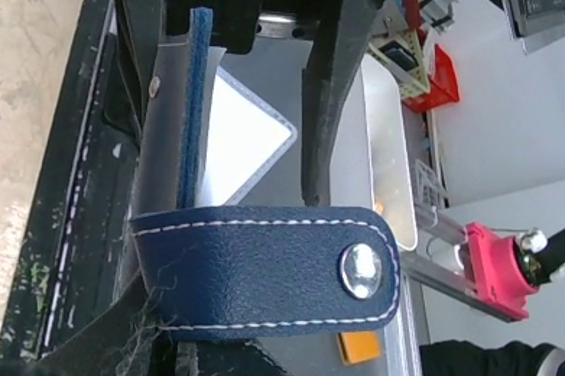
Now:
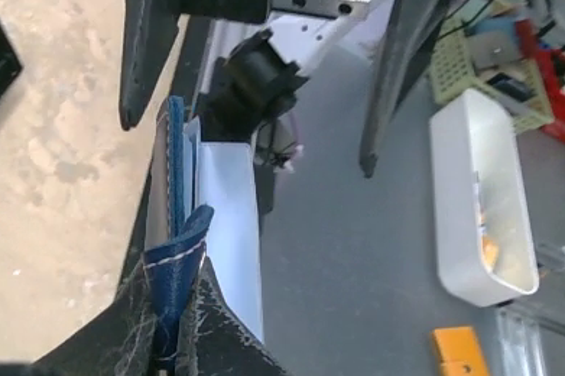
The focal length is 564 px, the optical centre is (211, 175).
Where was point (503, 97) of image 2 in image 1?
[392, 65]
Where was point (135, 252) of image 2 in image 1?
[40, 204]
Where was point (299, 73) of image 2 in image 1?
hidden
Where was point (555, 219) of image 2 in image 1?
hidden
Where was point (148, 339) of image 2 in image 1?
on the gripper
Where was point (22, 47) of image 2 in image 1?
out of view
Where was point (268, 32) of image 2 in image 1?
out of view
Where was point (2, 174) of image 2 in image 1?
out of view
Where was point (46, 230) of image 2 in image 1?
out of view
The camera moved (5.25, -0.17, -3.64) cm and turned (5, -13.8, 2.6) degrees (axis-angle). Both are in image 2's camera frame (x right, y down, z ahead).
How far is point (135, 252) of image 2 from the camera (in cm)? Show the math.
Match in image 1: (40, 204)
Lens distortion: small
With the camera's turn undone = (40, 204) rotated by (-5, 13.8, -2.6) degrees = (183, 256)
Disparity in x = 183 − 135 = 48 px
Pixels from centre = 183 − 211 = -28 px
Depth = (focal length × move right − pixels from centre × move ahead) / disparity = (564 × 5.25 − (-28) × (-3.64)) / 48 = (2961 − 101.92) / 48 = 2859.08 / 48 = 59.6 cm
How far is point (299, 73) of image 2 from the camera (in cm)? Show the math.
Match in image 1: hidden, so can't triangulate
Estimated depth ≈ 60.7 cm
